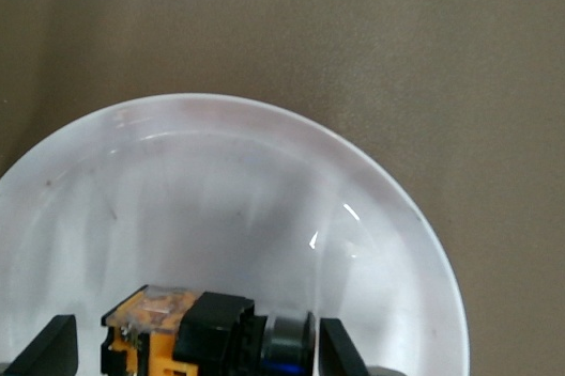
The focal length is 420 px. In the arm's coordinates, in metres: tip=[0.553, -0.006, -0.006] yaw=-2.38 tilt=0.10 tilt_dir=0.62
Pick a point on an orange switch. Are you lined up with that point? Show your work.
Orange switch: pixel (205, 349)
Spot straight below the gripper: (202, 328)
Offset right in the image ~ 0.007 m
Offset up in the image ~ 0.012 m (as if seen from straight overhead; perspective puts the point's pixel below the landing spot)
Image right, in the arm's axes = (cos(yaw), sin(yaw)) = (cos(-2.38), sin(-2.38)) = (-0.724, -0.690)
Image up, in the arm's axes = (-sin(yaw), cos(yaw)) = (0.690, -0.724)
Move = offset right * image right + offset up * image up = 0.007 * (-0.724, -0.690) + 0.012 * (0.690, -0.724) = (0.003, -0.014) m
New position = tip + move = (0.553, -0.006) + (0.003, -0.014) = (0.556, -0.020) m
Length of the move = sqrt(0.003**2 + (-0.014)**2) = 0.014 m
Lined up (within 0.02 m)? 0.014 < 0.02, so yes
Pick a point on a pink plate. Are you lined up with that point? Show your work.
Pink plate: pixel (205, 198)
Spot straight below the gripper: (202, 328)
Offset right in the image ~ 0.003 m
Offset up in the image ~ 0.054 m
Image right, in the arm's axes = (cos(yaw), sin(yaw)) = (cos(-2.38), sin(-2.38)) = (-0.724, -0.690)
Image up, in the arm's axes = (-sin(yaw), cos(yaw)) = (0.690, -0.724)
Move = offset right * image right + offset up * image up = 0.003 * (-0.724, -0.690) + 0.054 * (0.690, -0.724) = (0.035, -0.041) m
New position = tip + move = (0.553, -0.006) + (0.035, -0.041) = (0.588, -0.047) m
Length of the move = sqrt(0.035**2 + (-0.041)**2) = 0.054 m
Lined up (within 0.02 m)? 0.054 >= 0.02, so no
